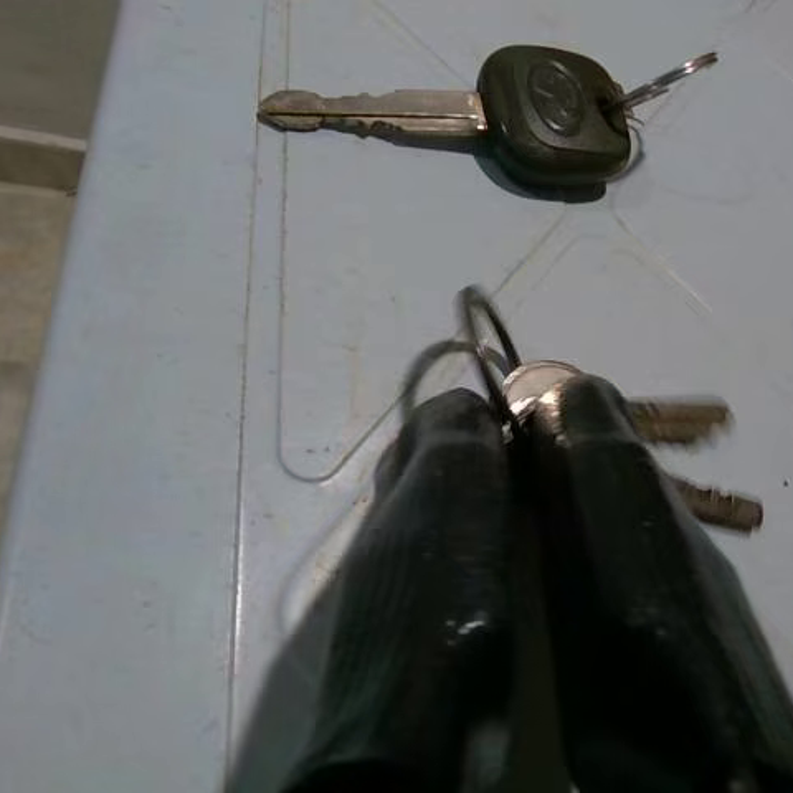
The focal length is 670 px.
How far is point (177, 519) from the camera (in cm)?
8.6
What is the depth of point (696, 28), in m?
0.20
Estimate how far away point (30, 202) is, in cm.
87.8
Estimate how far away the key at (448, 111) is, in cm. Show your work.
Physical size ≈ 7.2 cm
Endpoints: (262, 104), (625, 119)
Apparent size = √((625 − 262)² + (119 − 104)²) = 363 px
Depth = focal length × physical size / apparent size = 670 × 7.2 / 363 = 13.3 cm
